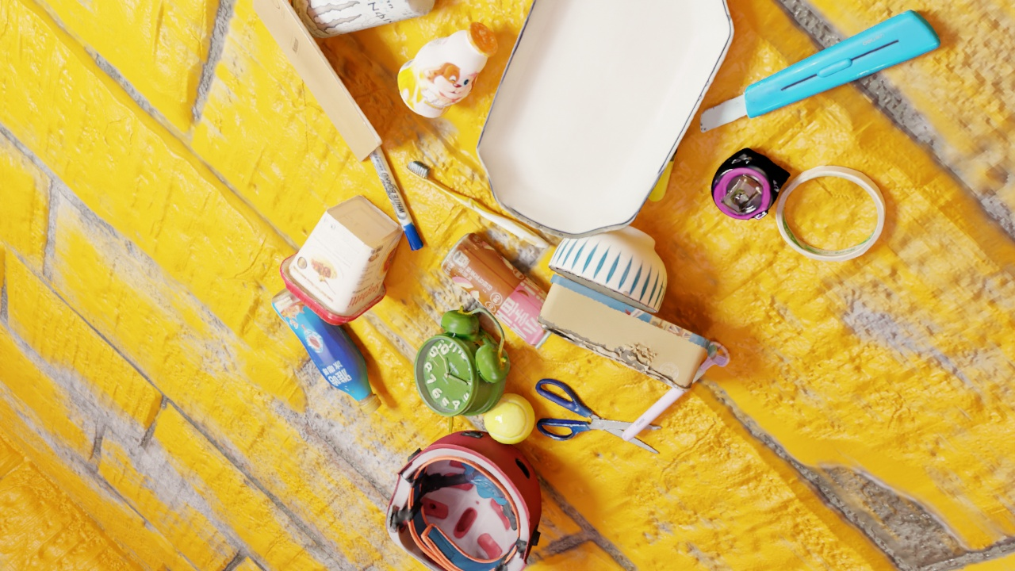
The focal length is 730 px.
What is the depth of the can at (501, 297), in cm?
82.8
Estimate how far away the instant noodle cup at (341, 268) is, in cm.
90.1
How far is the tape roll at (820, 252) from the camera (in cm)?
62.4
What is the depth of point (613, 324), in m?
0.713
